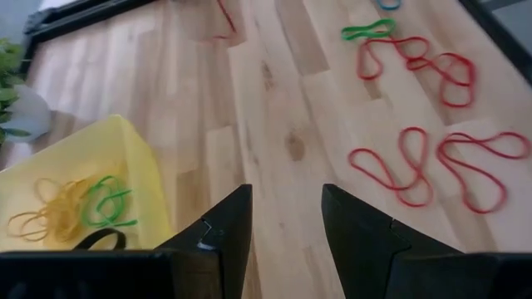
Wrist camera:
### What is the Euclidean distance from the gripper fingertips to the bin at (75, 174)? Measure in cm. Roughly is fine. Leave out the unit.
37

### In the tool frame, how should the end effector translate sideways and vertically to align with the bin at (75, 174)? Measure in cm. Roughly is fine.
left: 27 and down: 10

